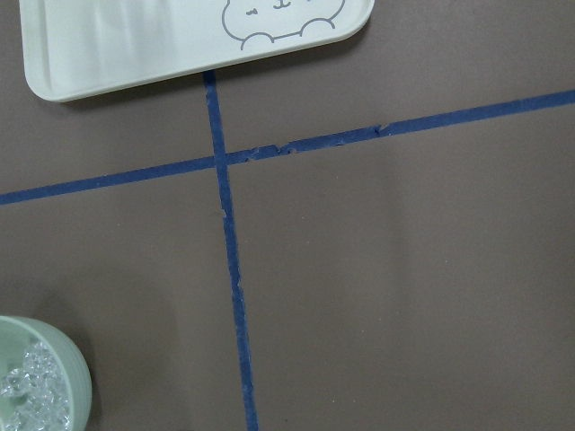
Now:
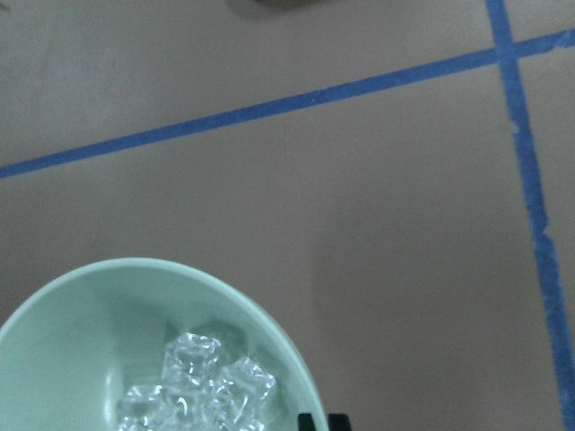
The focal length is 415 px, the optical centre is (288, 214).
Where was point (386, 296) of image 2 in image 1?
[144, 326]
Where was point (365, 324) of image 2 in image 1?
[131, 345]
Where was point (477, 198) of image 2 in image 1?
[200, 261]
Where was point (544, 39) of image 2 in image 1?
[244, 152]
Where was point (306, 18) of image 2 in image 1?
[94, 120]
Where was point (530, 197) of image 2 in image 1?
[230, 261]
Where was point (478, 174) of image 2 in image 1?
[201, 244]
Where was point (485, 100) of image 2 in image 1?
[207, 192]
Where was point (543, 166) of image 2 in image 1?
[239, 241]
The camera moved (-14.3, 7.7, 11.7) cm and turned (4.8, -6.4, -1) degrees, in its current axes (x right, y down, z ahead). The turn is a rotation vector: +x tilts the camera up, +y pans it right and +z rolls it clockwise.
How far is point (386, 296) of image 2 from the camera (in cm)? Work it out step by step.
In image 1: (144, 326)
Lens distortion: small
Corrected for the turn = (144, 326) rotated by (-4.8, 6.4, 1) degrees = (189, 358)
Shift in x = 189 − 386 = -197 px
Pixels from centre = 189 − 288 = -99 px
Depth = (focal length × move right − pixels from centre × move ahead) ÷ shift = (415 × (-14.3) − (-99) × 11.7) ÷ (-197) = (-5934.5 − (-1158.3)) ÷ (-197) = -4776.2 ÷ (-197) = 24.2 cm
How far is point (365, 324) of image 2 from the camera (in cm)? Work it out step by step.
In image 1: (131, 345)
Lens distortion: small
Corrected for the turn = (131, 345) rotated by (-4.8, 6.4, 1) degrees = (176, 377)
Shift in x = 176 − 365 = -189 px
Pixels from centre = 176 − 288 = -112 px
Depth = (focal length × move right − pixels from centre × move ahead) ÷ shift = (415 × (-14.3) − (-112) × 11.7) ÷ (-189) = (-5934.5 − (-1310.4)) ÷ (-189) = -4624.1 ÷ (-189) = 24.5 cm
